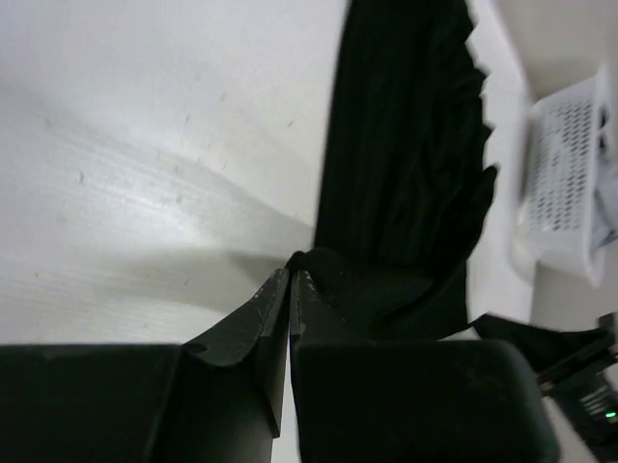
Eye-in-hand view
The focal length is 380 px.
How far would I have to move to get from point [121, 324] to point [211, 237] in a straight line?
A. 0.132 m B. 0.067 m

B. 0.067 m

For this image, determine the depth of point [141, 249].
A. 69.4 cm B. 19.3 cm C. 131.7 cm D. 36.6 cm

B. 19.3 cm

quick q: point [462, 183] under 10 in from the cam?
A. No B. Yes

A. No

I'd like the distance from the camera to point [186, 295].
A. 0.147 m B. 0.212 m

B. 0.212 m

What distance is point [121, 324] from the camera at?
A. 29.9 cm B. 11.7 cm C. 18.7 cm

C. 18.7 cm

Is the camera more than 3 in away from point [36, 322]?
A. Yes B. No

A. Yes

